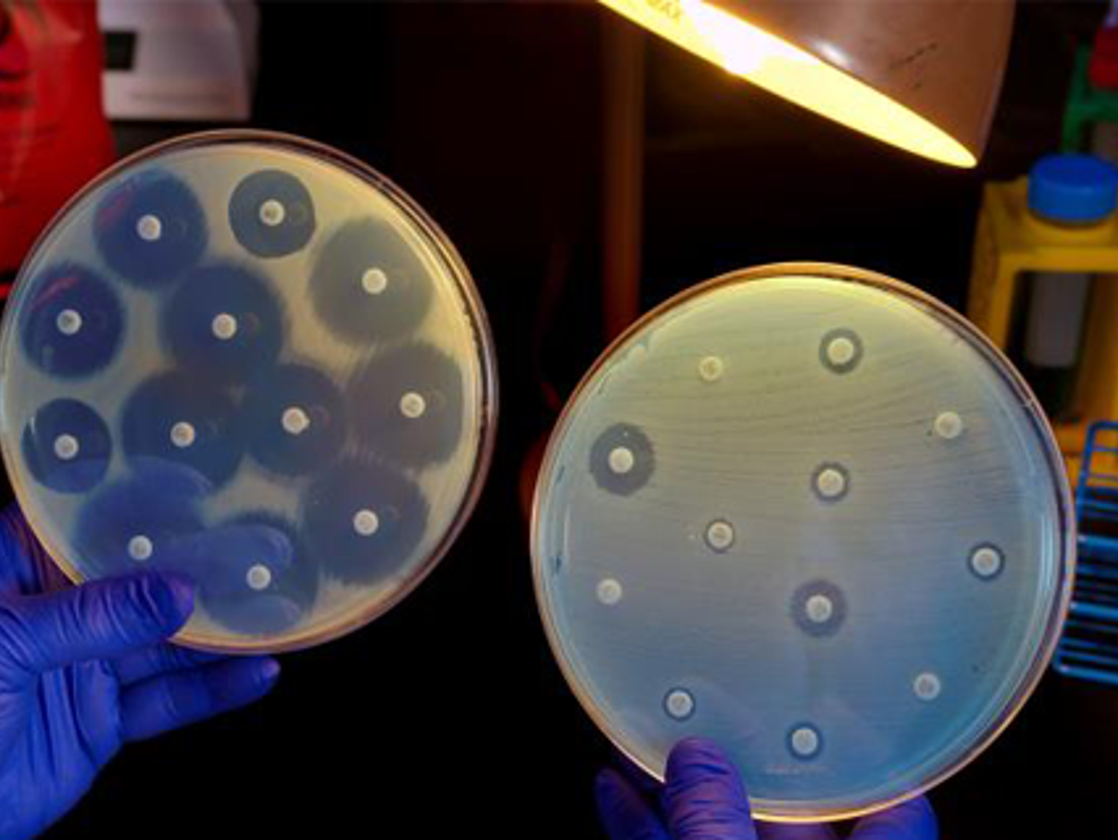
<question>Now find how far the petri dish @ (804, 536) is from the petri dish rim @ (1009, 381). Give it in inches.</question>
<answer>2.7 inches</answer>
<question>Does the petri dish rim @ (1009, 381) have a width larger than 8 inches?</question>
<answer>no</answer>
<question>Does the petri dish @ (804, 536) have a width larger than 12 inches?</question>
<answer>no</answer>
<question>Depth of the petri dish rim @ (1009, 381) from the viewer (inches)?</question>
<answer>22.6 inches</answer>
